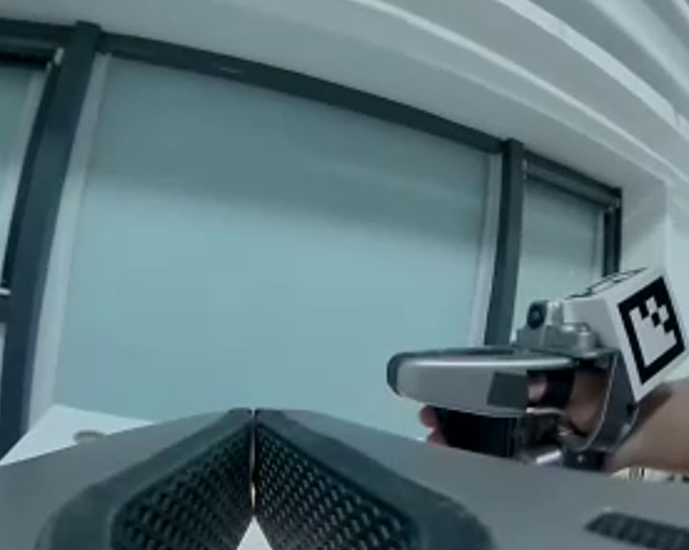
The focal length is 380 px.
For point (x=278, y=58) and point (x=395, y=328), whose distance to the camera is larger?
Point (x=395, y=328)
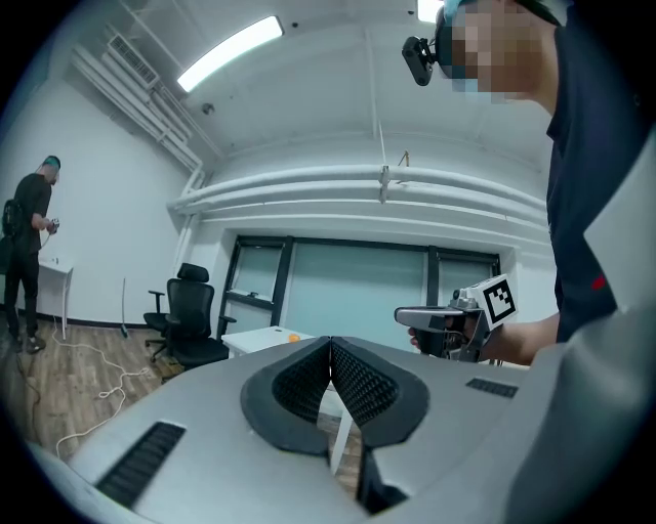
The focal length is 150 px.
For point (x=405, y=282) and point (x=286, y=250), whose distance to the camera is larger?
Point (x=286, y=250)
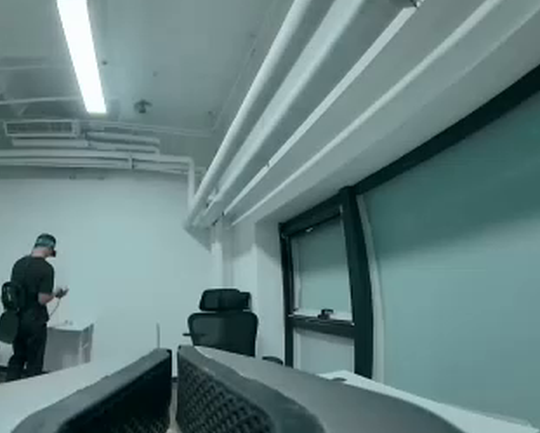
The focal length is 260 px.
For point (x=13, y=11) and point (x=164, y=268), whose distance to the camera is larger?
Point (x=164, y=268)
